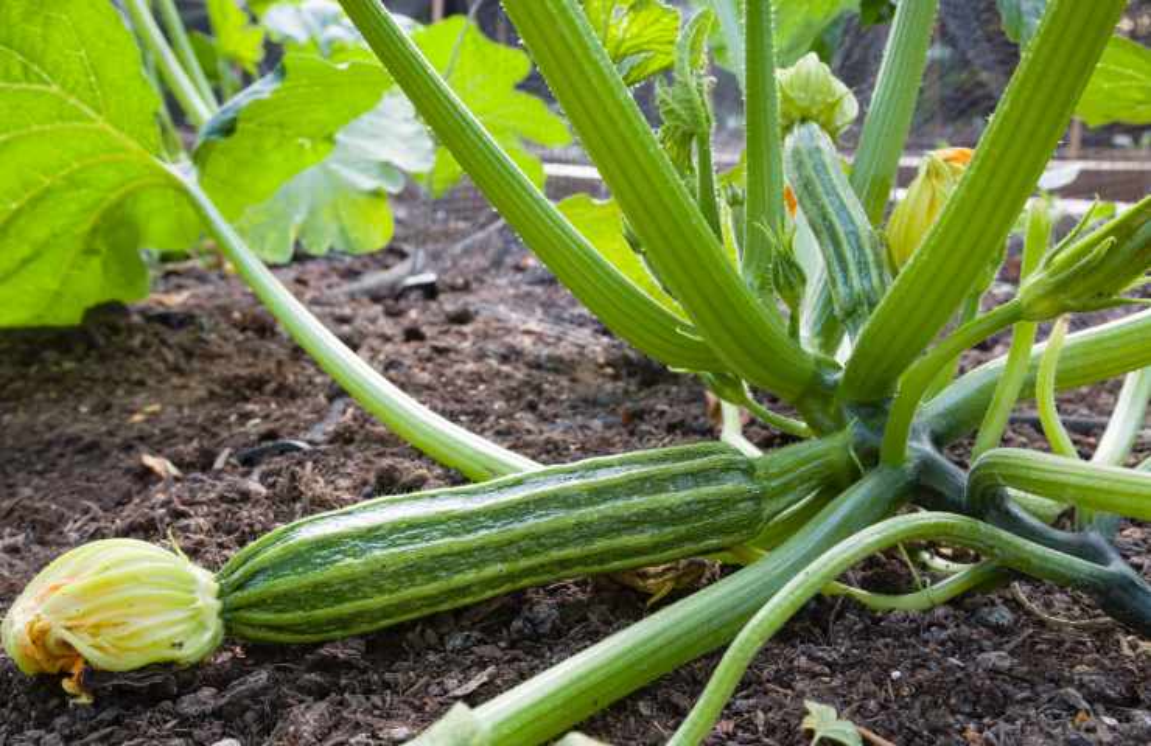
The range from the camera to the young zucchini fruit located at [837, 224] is 702 mm.
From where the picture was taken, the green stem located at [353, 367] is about 772 mm away.
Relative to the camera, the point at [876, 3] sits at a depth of 896 mm.
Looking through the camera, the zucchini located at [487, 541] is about 631 mm away.
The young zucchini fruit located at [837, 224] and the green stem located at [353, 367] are 234 mm apart.
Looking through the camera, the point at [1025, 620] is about 661 mm away.
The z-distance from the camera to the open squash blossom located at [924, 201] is 697 mm.
